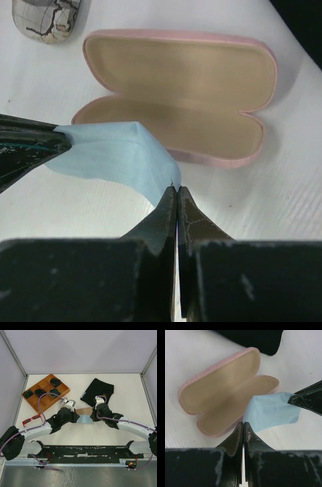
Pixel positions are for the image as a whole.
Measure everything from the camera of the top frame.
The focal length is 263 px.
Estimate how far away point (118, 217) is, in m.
0.262
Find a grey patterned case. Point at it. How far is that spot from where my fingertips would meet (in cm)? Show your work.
Where the fingertips would meet: pixel (177, 191), depth ≈ 14.9 cm
Grey patterned case: pixel (50, 16), depth ≈ 24.2 cm
Ahead = object depth − fingertip depth = 24.2 − 14.9 = 9.3 cm
Right of the fingertips ≈ -12.0 cm
Down from the fingertips ≈ -15.3 cm
Total distance = √(ahead² + right² + down²) = √(9.3² + (-12.0)² + (-15.3)²) = 21.6 cm
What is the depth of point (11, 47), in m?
0.299
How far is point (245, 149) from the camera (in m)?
0.188
